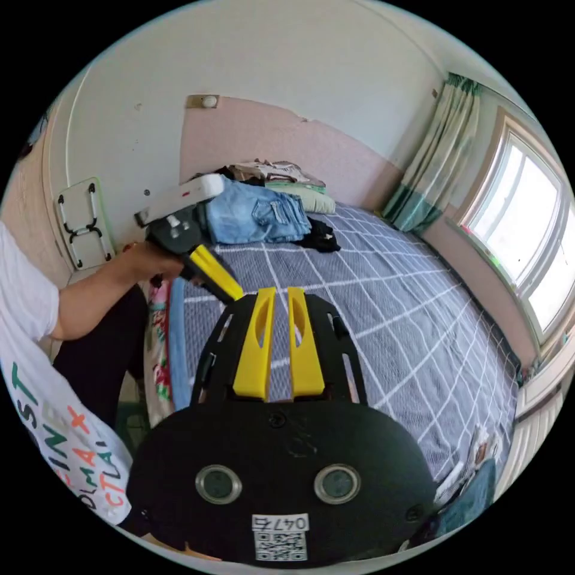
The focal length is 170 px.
<question>I'd like to know the distance between the spot at pixel (401,236) and the spot at pixel (345,297). Use mm.</question>
<answer>I get 1256 millimeters.</answer>
<question>i need the depth for the spot at pixel (401,236)
Use mm.</question>
<answer>That's 1296 millimeters.</answer>
<question>Depth to the spot at pixel (368,294), please. Use mm.</question>
<answer>I'd estimate 581 millimeters.</answer>
